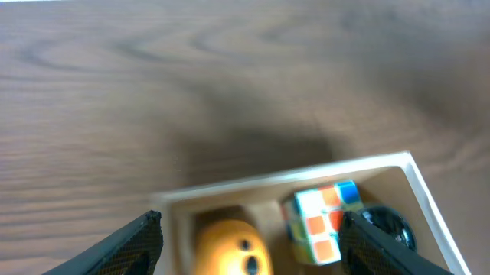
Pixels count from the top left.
Along the tool axis, the colour cube sits beyond the tool tip by 0.090 m.
The lateral shift required before the jaws line up with the colour cube is 0.058 m to the right.
